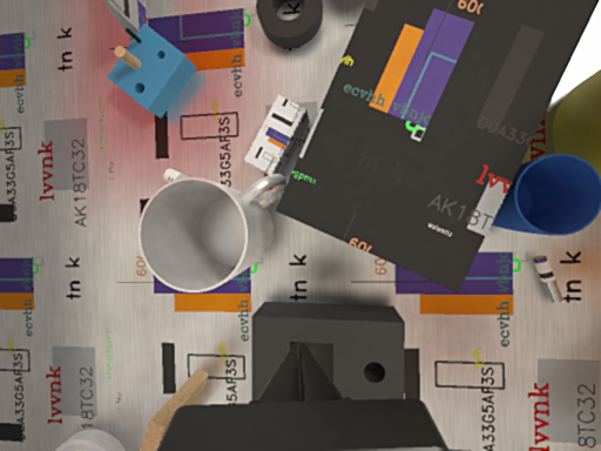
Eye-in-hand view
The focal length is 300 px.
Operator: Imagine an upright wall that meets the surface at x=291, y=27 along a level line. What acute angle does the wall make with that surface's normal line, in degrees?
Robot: 0
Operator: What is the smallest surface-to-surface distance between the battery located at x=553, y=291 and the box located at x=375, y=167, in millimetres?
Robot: 85
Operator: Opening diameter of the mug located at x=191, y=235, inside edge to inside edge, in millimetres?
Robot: 81
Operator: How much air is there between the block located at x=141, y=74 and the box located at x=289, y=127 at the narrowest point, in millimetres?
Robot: 108
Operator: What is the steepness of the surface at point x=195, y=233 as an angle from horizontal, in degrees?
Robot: 87
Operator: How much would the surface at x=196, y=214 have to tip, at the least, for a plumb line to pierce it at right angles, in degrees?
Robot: 87
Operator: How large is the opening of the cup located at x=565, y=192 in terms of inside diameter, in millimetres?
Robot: 57
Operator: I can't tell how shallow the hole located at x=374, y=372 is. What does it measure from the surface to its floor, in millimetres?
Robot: 25
